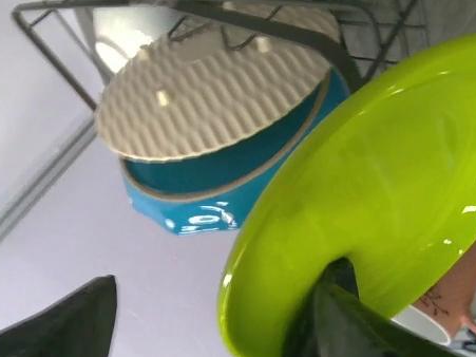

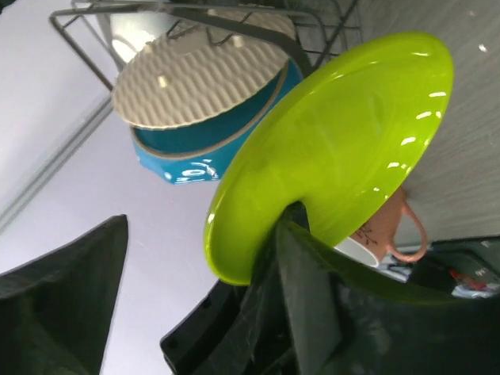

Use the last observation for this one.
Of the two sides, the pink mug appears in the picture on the right.
